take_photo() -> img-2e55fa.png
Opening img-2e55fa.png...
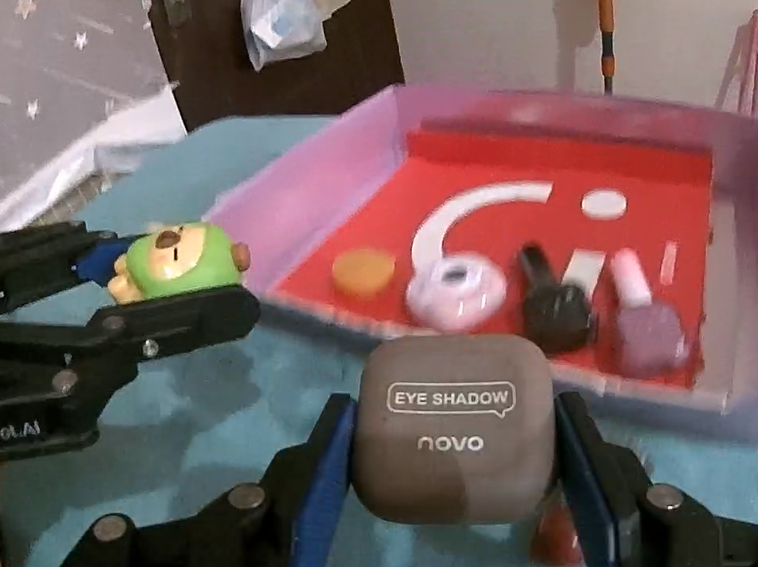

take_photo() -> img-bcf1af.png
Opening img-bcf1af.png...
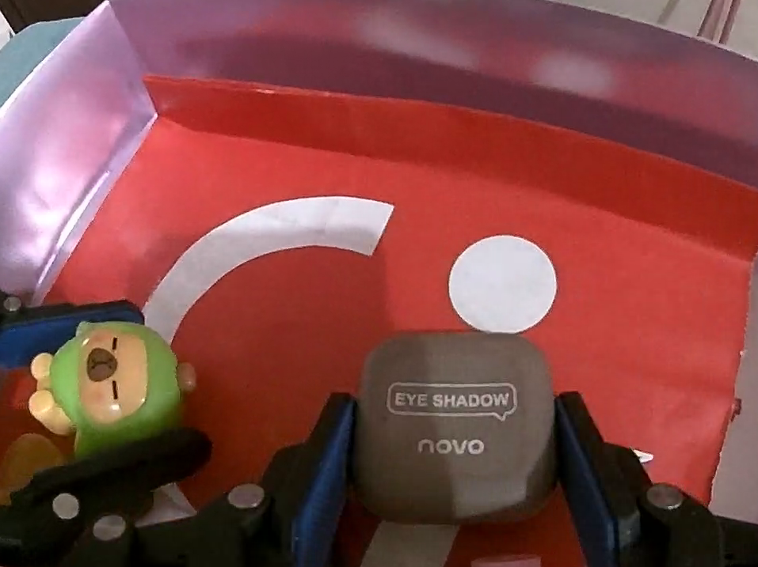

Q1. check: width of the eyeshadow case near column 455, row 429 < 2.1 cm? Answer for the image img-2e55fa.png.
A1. no

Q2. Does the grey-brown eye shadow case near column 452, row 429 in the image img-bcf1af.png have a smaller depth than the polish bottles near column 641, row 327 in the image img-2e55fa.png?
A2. yes

